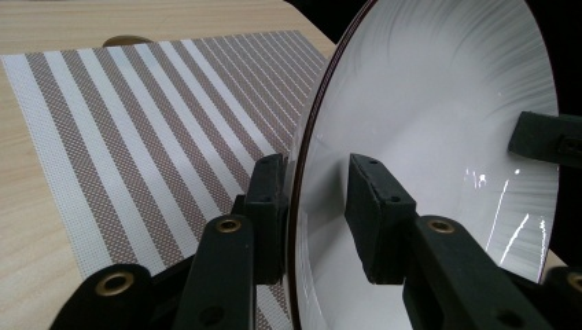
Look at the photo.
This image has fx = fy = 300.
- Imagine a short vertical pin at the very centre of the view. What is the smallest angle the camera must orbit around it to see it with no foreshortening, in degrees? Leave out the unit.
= 48
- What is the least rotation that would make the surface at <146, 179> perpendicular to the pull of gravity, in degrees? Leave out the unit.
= 0
